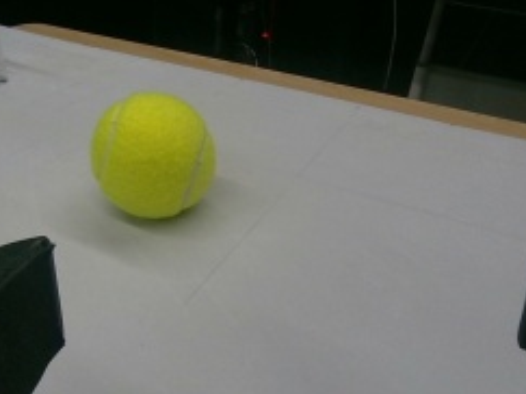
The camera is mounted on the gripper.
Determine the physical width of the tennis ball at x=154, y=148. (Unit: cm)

~6.2 cm

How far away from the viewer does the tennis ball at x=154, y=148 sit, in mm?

~224 mm

